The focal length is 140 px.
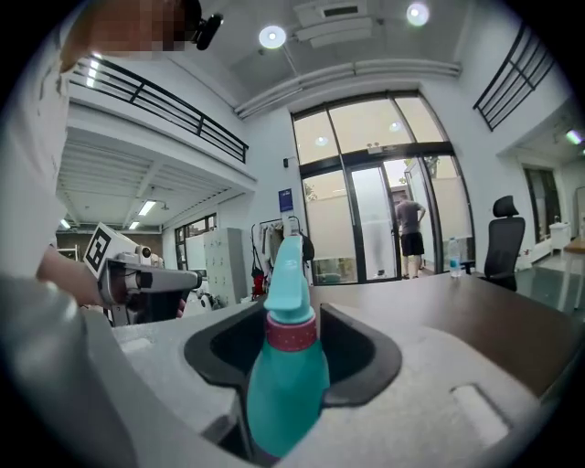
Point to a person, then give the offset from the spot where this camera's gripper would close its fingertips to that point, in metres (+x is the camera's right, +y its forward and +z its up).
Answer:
(410, 228), offset (2.198, 2.062, 0.196)

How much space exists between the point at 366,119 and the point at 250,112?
2.90 m

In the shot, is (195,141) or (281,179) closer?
(195,141)

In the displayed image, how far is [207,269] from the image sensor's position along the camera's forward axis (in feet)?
9.73

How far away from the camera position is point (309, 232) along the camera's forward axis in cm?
283.9

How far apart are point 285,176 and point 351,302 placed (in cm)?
265.1

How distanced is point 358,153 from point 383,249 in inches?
76.76

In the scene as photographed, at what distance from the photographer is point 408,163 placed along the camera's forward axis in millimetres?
2233

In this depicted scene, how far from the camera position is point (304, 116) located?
9.318 ft

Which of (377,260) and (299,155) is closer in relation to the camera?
(377,260)

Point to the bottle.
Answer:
[285,366]

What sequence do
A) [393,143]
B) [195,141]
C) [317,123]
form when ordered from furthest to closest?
[317,123] → [393,143] → [195,141]

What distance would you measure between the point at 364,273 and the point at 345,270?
0.38 meters

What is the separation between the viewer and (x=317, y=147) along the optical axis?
107.84 inches

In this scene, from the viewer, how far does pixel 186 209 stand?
3.84m

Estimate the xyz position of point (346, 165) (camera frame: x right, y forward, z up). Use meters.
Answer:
(1.038, 2.494, 1.409)

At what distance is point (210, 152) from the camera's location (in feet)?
5.81

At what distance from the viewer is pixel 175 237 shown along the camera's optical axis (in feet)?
15.25

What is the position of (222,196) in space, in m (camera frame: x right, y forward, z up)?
(-1.861, 3.267, 1.020)
